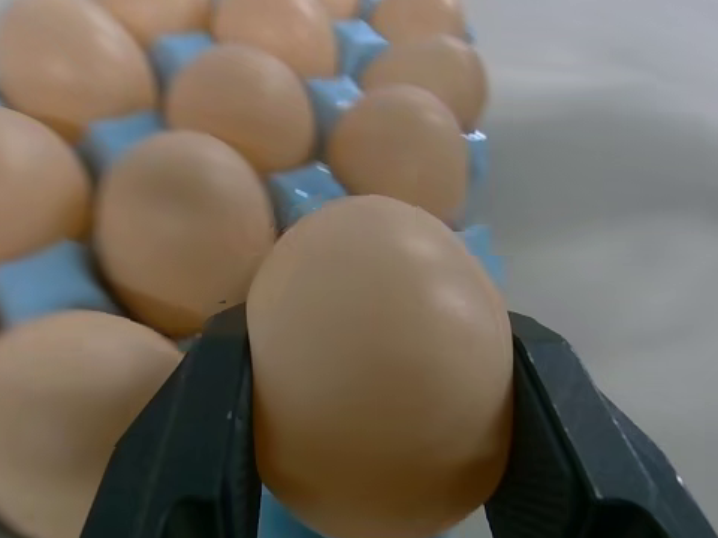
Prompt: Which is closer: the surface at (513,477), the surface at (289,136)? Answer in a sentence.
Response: Between the surface at (513,477) and the surface at (289,136), the one that comes first in depth is the surface at (513,477).

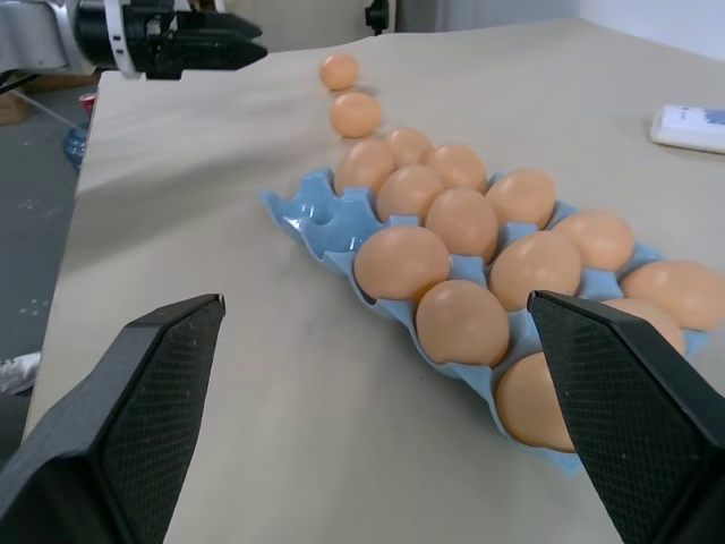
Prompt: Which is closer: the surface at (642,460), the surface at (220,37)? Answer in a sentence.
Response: Between the surface at (642,460) and the surface at (220,37), the one that comes first in depth is the surface at (642,460).

